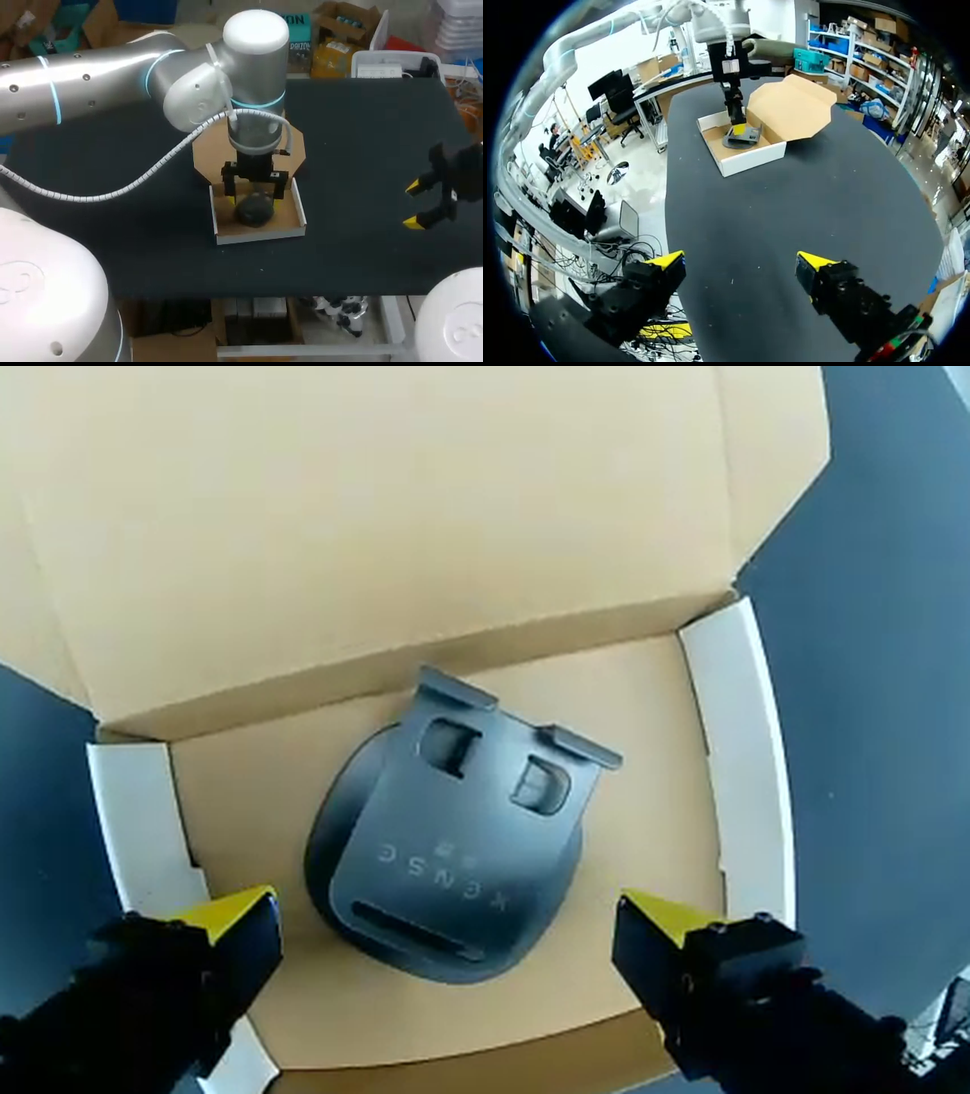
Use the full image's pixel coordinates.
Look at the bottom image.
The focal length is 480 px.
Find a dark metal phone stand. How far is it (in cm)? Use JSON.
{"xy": [452, 848], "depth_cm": 12.6}
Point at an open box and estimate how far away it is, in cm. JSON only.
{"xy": [735, 750], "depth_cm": 12.8}
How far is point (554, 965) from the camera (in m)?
0.146
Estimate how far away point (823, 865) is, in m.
0.148
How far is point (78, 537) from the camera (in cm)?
8.3
